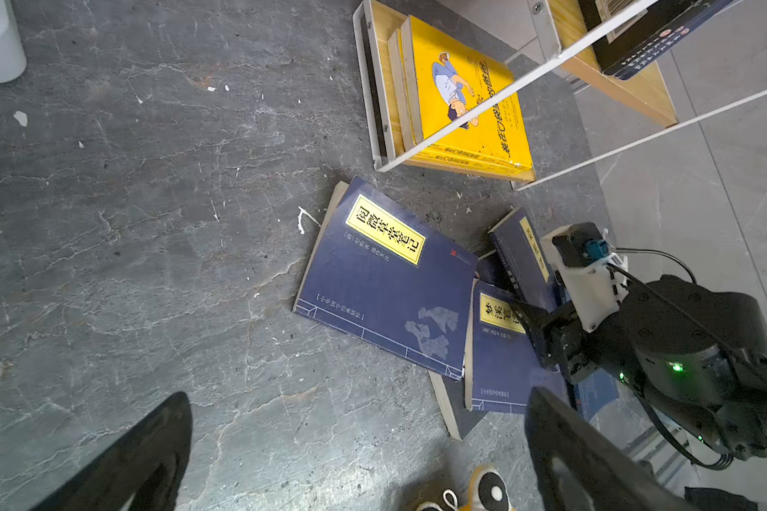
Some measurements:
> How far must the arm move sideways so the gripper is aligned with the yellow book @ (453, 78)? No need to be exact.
right 0.12 metres
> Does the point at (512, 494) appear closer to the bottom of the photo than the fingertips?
yes
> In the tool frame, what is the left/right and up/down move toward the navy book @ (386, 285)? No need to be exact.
right 0.03 metres, down 0.11 metres
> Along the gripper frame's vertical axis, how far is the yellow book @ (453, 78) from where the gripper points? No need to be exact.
up 0.05 metres
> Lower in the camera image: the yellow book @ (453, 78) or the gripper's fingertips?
the gripper's fingertips
